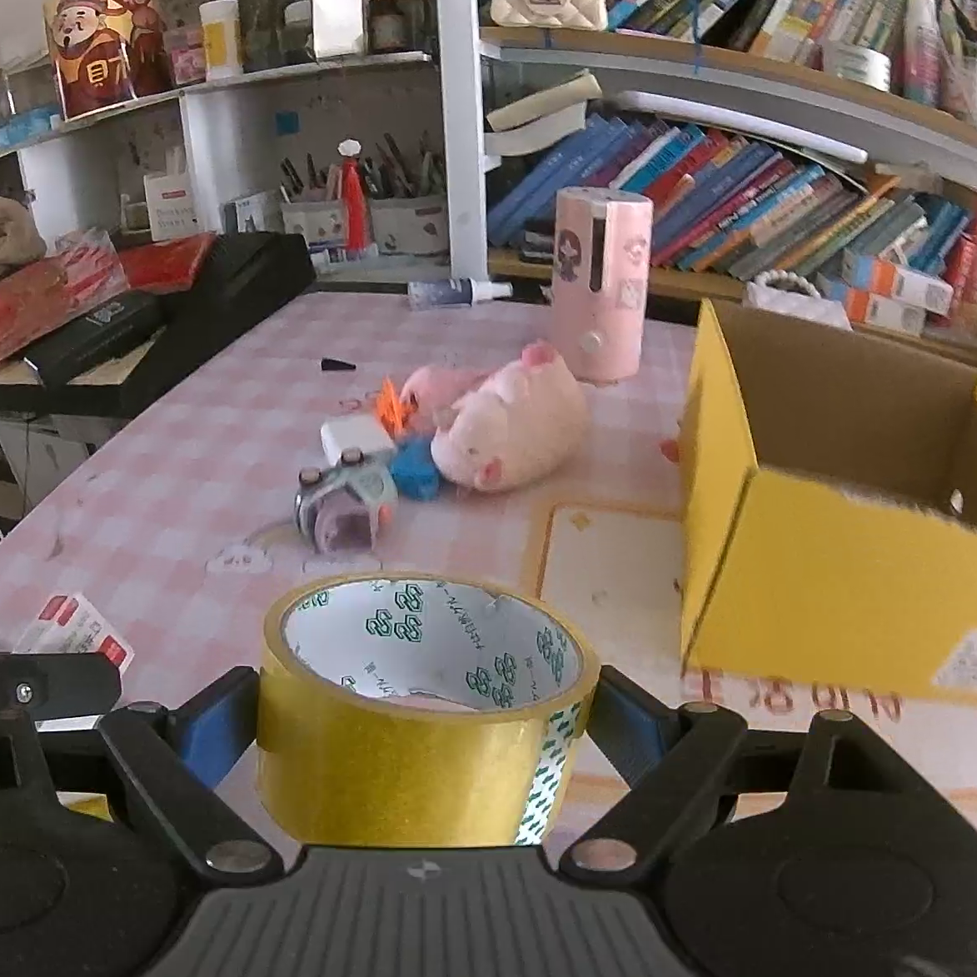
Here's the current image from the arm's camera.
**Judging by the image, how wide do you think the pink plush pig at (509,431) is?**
About 2.8 inches

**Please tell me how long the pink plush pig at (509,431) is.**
About 4.1 inches

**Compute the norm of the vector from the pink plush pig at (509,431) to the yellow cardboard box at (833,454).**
About 10.1 inches

